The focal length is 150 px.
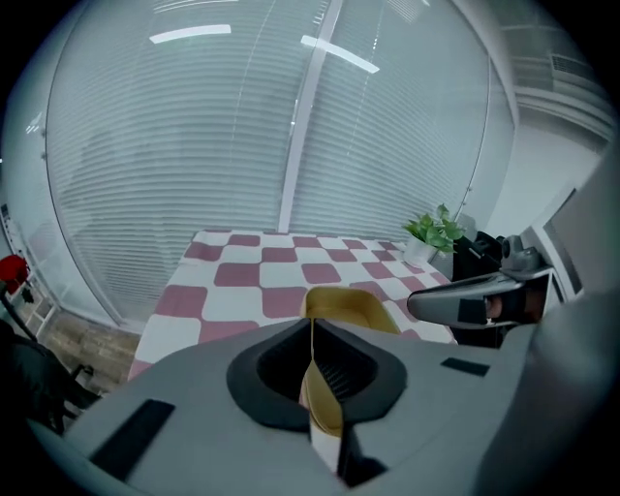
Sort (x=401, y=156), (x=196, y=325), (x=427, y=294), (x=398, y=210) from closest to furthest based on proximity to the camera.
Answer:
(x=427, y=294)
(x=196, y=325)
(x=401, y=156)
(x=398, y=210)

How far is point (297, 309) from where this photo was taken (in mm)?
226

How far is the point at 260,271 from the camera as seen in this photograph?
0.926ft

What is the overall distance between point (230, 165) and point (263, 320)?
382 mm

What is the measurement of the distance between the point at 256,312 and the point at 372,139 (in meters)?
0.56

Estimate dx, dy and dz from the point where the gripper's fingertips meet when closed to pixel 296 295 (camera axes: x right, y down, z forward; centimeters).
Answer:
(-3.3, 3.3, 14.0)

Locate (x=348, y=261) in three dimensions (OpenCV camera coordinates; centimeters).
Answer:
(10.1, 3.7, 38.8)

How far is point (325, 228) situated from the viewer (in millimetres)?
525

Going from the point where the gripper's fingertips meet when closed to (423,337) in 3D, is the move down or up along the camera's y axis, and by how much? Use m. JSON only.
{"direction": "down", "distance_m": 0.115}

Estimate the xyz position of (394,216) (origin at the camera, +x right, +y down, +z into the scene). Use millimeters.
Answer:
(367, -136, 584)

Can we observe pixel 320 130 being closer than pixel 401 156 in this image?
Yes

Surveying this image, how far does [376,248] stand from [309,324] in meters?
0.47

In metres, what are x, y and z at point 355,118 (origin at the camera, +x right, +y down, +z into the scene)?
(0.132, -0.388, 0.345)

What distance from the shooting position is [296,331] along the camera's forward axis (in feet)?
0.28

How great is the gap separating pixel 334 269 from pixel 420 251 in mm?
301

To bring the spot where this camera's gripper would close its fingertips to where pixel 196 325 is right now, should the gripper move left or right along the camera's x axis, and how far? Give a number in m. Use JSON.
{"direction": "left", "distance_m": 0.166}

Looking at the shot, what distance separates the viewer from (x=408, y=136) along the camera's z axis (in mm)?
402

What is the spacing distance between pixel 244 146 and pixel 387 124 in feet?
1.50

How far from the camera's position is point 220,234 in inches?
14.23

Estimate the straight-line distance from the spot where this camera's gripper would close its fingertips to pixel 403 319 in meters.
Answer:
0.23

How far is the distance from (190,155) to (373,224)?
662 millimetres

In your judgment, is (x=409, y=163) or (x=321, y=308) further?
(x=409, y=163)

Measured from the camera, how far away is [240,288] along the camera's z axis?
9.24 inches

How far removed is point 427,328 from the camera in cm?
22.4

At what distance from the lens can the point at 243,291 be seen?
23.1 centimetres

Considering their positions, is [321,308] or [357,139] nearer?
[321,308]

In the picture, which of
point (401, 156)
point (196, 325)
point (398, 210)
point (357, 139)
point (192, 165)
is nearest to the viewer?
point (196, 325)
